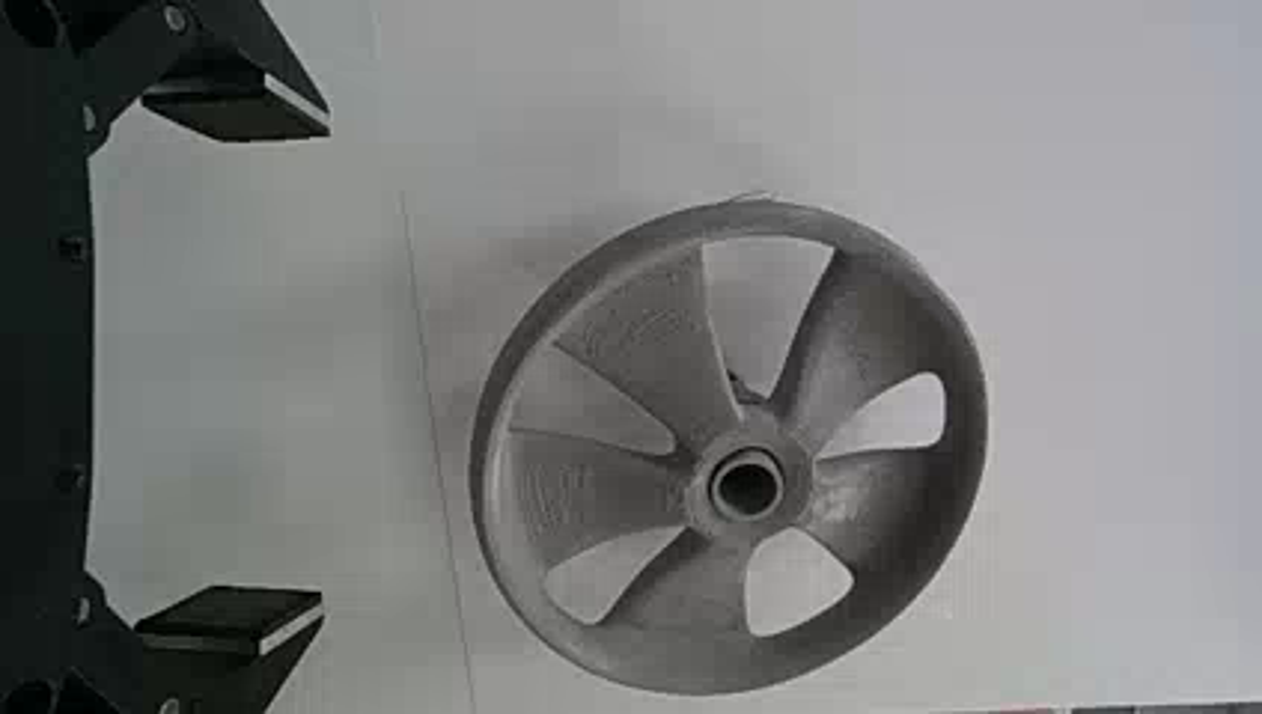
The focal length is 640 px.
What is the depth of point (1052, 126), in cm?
39.0
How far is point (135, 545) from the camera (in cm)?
47.1
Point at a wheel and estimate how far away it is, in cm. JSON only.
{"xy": [572, 492], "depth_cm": 34.4}
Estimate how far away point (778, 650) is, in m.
0.40
